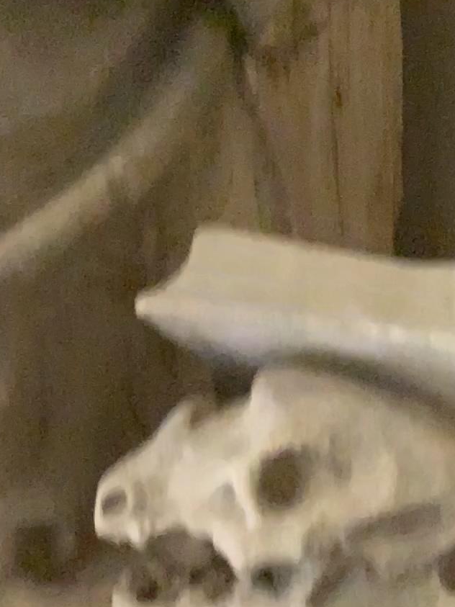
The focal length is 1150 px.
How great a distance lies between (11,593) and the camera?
1.22 m

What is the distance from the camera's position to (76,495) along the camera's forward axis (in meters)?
1.25

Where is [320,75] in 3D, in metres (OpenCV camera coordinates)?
(0.12, -0.30, 1.52)

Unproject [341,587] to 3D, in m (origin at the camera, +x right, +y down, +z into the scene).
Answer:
(0.10, 0.25, 1.00)

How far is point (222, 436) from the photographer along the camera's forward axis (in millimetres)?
1055

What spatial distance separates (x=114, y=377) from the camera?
131 cm

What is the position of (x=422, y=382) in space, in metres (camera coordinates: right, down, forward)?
(0.18, 0.07, 1.04)

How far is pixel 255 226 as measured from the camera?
142cm

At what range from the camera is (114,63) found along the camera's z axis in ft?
4.07

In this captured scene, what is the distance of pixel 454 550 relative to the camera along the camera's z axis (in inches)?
39.3

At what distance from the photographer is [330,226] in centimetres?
153

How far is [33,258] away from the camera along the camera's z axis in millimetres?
1116
